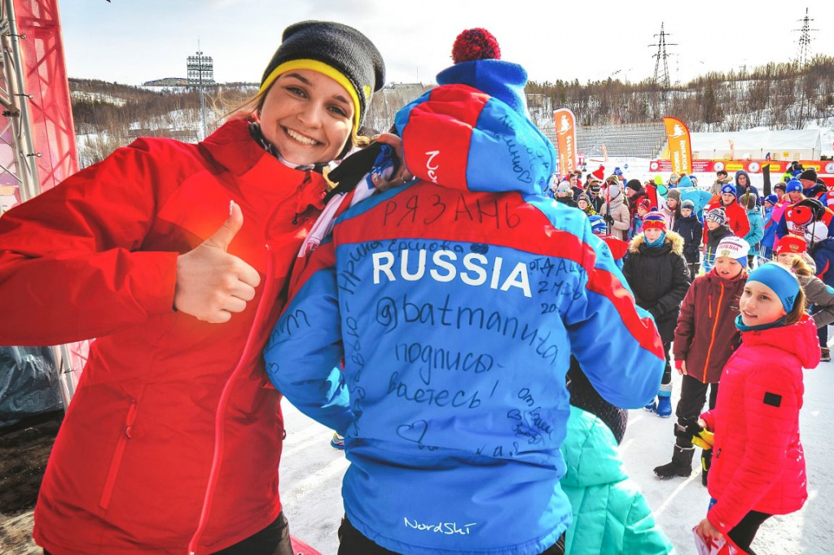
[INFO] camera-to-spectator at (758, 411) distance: 78.4 inches.
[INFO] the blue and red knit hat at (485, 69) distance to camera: 45.1 inches.
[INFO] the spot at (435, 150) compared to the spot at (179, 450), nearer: The spot at (435, 150).
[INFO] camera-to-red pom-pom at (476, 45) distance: 46.4 inches.
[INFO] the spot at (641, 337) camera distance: 44.4 inches.
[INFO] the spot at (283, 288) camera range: 50.4 inches.
